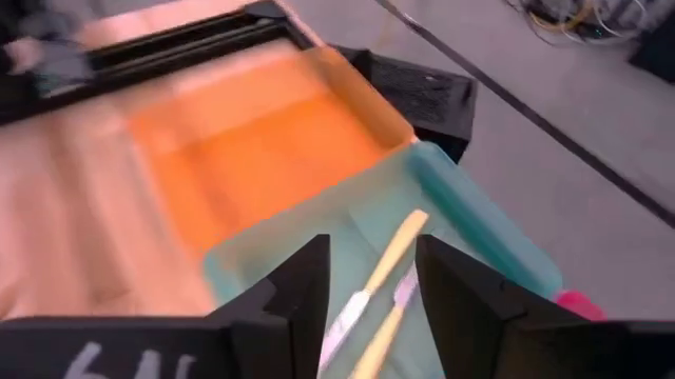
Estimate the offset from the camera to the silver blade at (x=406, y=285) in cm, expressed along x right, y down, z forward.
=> (6.4, 9.4, 33.8)
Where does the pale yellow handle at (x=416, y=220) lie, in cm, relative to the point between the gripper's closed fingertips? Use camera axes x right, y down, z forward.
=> (7.0, 1.4, 26.2)
